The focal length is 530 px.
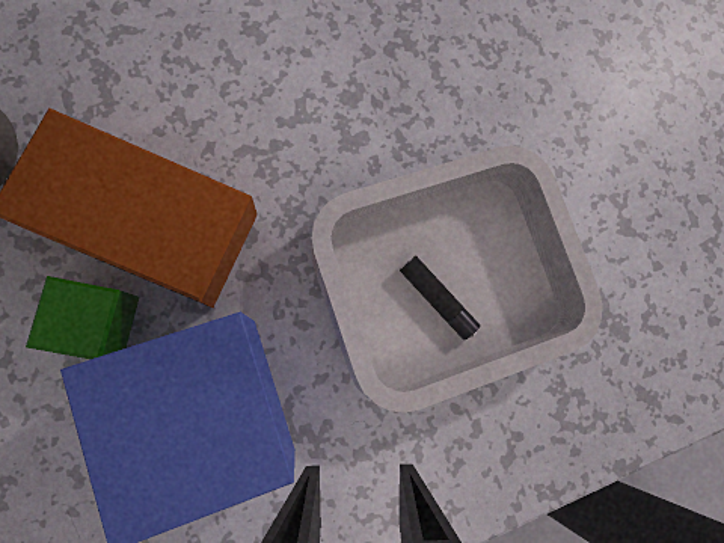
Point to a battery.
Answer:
(439, 297)

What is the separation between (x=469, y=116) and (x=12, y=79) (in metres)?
0.216

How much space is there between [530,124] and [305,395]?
0.576 feet

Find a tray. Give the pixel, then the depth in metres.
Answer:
(480, 258), 0.252 metres

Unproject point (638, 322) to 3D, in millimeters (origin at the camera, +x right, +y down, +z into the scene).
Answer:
(137, 25, 260)

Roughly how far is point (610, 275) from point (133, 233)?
8.70 inches

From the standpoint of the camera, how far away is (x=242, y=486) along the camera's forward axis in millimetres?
172

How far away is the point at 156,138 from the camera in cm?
24.6

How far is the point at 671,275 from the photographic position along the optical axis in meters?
0.266

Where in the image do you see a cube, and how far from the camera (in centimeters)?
(82, 319), 20.4 centimeters

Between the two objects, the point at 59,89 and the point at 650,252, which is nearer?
the point at 59,89

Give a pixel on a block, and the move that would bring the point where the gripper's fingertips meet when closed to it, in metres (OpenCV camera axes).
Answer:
(180, 427), offset (-0.059, 0.000, 0.053)

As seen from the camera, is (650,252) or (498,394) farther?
(650,252)

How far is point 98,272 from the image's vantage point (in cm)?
23.4

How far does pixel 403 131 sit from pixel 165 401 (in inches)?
6.52

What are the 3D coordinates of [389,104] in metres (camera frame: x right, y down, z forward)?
(0.014, -0.083, 0.262)

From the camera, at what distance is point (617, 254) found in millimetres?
264

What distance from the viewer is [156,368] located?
0.571ft

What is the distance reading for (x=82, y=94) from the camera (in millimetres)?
245

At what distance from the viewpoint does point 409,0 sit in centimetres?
27.2
